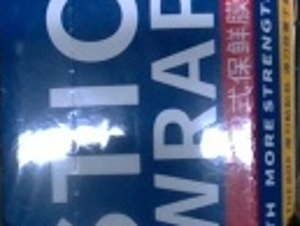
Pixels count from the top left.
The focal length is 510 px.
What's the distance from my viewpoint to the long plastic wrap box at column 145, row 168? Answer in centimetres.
8.0cm.

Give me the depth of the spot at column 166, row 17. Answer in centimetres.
8.2cm.

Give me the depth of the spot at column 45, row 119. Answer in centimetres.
8.0cm.

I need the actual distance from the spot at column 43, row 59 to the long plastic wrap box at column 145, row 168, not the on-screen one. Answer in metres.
0.024m.

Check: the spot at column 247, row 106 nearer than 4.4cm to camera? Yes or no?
No.

